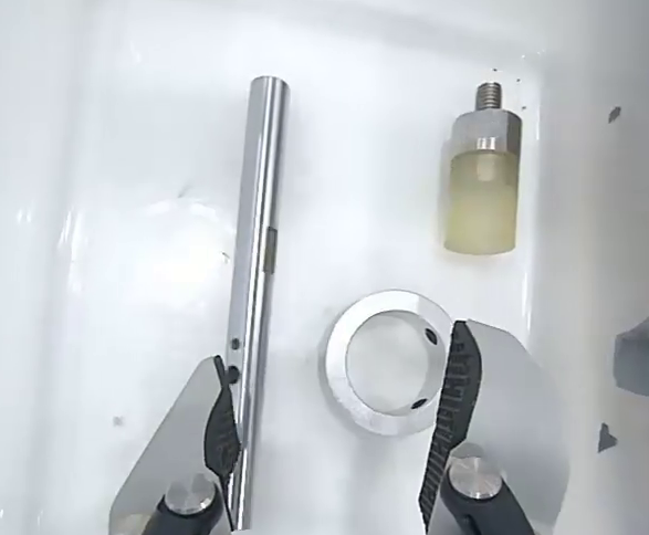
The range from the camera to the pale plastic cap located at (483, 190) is 192 millimeters.
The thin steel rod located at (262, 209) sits 194 millimeters from the camera.
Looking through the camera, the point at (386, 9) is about 214 millimeters away.
